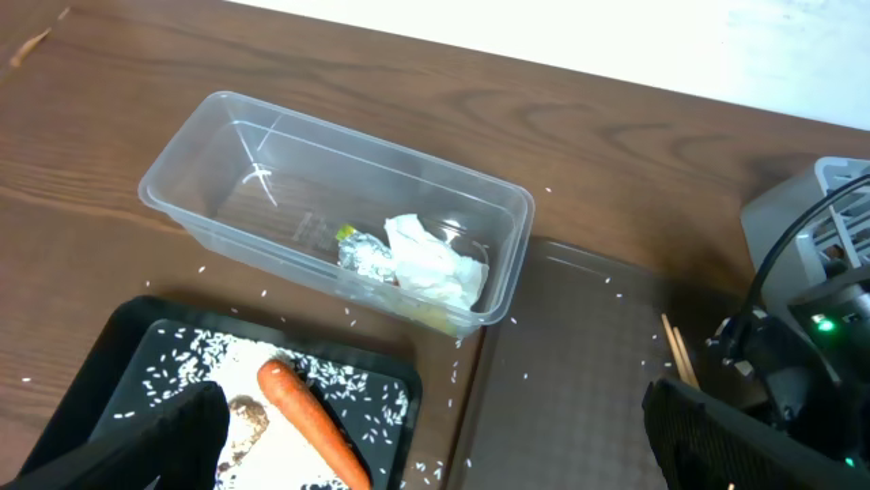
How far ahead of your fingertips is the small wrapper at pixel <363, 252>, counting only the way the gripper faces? ~31.3 cm
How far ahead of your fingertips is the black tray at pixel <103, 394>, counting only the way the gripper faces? ~20.4 cm
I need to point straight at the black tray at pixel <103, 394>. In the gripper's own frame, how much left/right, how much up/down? Left by 28.2 cm, down by 20.3 cm
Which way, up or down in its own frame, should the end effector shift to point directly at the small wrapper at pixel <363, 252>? Down
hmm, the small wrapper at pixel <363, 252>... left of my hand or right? Left
